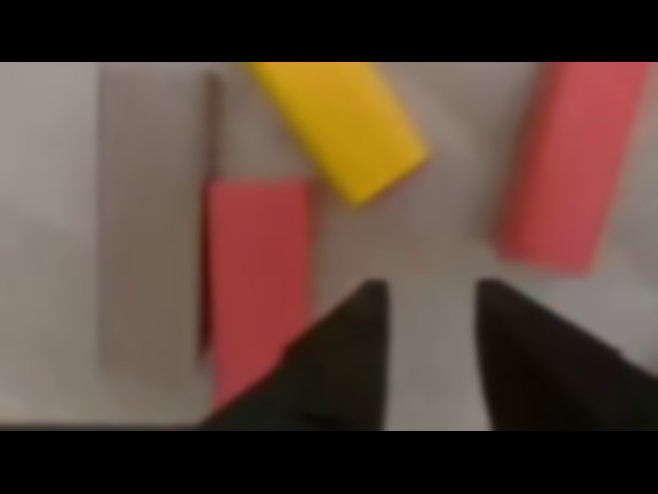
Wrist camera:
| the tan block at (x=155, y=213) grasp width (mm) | 23 |
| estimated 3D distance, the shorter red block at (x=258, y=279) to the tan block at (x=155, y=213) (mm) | 29 |
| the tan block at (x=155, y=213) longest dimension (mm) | 75 |
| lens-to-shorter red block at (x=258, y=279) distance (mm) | 147 |
